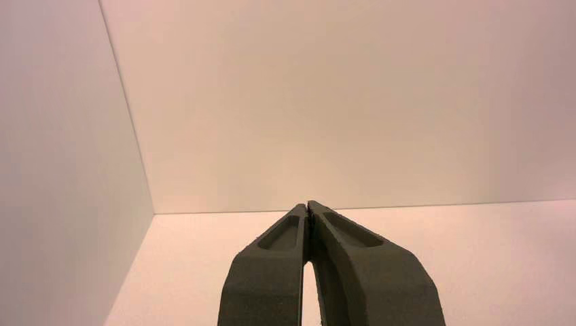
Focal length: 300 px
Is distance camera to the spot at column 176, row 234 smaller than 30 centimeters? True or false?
False.
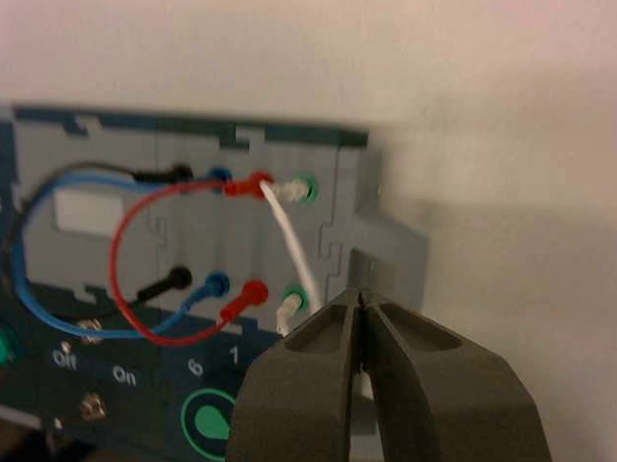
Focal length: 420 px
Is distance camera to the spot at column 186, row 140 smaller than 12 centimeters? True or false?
False.
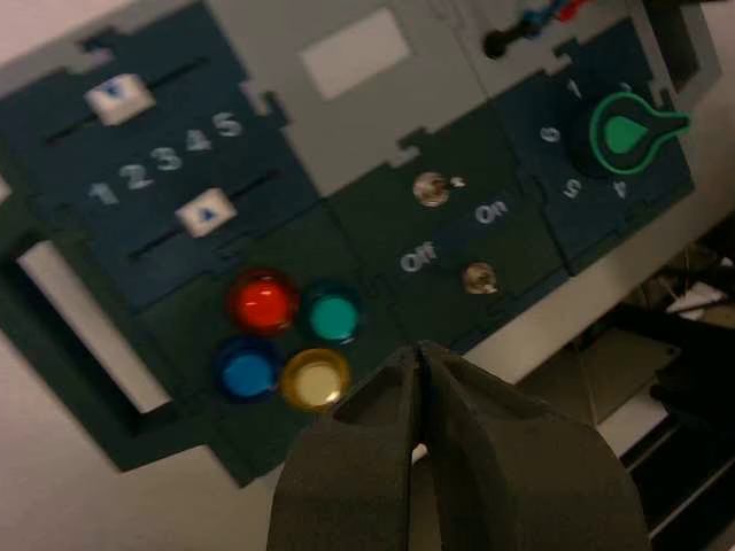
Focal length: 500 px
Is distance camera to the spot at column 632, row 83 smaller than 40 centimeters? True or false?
True.
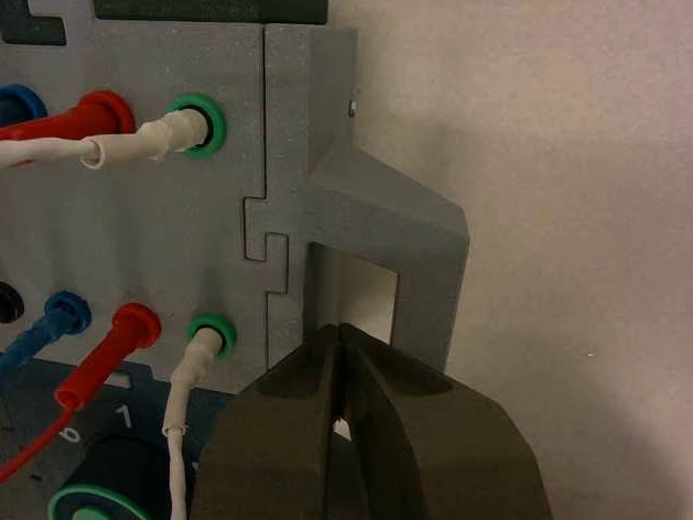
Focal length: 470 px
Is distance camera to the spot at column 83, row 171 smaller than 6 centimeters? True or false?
False.
